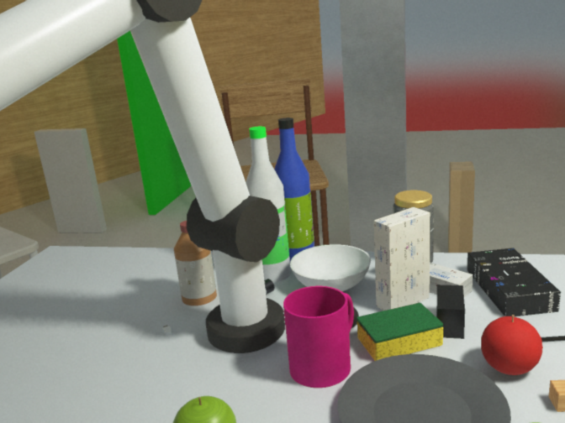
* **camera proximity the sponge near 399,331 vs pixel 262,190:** sponge near 399,331
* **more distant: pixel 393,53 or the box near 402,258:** pixel 393,53
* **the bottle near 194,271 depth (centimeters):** 102.4
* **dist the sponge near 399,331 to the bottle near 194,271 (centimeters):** 39.0
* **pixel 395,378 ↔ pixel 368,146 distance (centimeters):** 171.9
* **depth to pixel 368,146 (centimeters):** 241.0
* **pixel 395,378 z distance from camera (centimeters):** 78.3
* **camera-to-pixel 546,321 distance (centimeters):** 89.1
